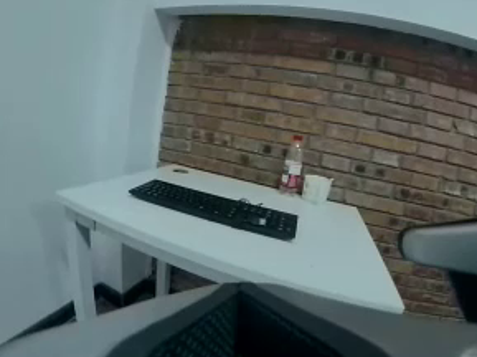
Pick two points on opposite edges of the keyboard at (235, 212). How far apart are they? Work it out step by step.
True size ≈ 43.6 cm
Endpoints: (133, 187), (295, 228)
Size in the image = sqrt((295 - 133)^2 + (228 - 187)^2) = 167 px
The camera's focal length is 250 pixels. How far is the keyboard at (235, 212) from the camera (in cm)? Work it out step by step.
Depth = focal length * true size / size in the image = 250 * 43.6 / 167 = 65.3 cm
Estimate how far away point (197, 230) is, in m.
0.52
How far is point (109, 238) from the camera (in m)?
1.08
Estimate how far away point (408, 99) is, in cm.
79.8
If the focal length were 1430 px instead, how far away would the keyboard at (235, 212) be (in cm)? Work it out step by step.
Depth = focal length * true size / size in the image = 1430 * 43.6 / 167 = 373.3 cm
